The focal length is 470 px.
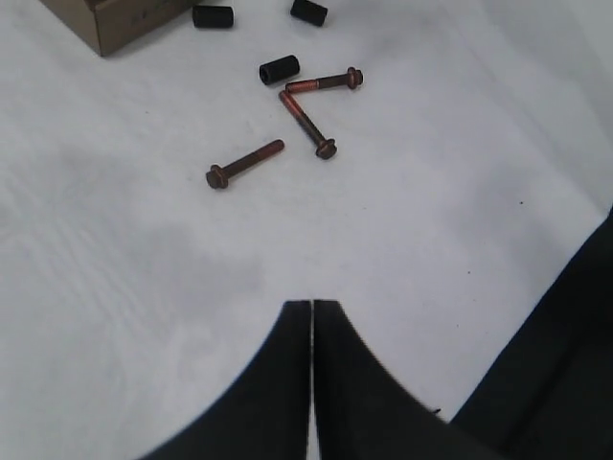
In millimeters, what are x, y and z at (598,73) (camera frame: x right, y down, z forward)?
(334, -156, 548)

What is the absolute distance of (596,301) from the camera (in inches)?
16.43

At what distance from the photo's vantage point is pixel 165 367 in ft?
1.02

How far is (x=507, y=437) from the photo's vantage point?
13.80 inches

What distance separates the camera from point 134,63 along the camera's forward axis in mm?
392

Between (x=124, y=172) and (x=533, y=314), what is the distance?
0.35m

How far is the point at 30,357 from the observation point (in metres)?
0.29

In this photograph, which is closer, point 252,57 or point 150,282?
point 150,282

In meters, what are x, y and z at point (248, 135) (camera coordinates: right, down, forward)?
(-0.049, -0.062, 0.395)

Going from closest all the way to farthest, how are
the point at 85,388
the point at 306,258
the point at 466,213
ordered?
the point at 85,388
the point at 306,258
the point at 466,213

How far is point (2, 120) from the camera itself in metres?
0.34

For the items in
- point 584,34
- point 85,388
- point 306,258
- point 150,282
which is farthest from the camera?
point 584,34

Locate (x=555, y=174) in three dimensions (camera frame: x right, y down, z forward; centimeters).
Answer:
(24.3, -3.4, 46.8)

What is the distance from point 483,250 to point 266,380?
36.8cm

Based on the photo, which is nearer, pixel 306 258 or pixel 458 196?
pixel 306 258

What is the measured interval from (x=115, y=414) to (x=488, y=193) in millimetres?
349

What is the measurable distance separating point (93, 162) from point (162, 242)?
0.08 m

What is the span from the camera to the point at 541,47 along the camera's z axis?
0.54 meters

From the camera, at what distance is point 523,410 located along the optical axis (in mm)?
362

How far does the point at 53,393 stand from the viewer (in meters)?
0.29

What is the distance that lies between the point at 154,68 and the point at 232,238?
0.16 m

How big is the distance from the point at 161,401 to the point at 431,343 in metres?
0.20

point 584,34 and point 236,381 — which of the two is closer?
point 236,381
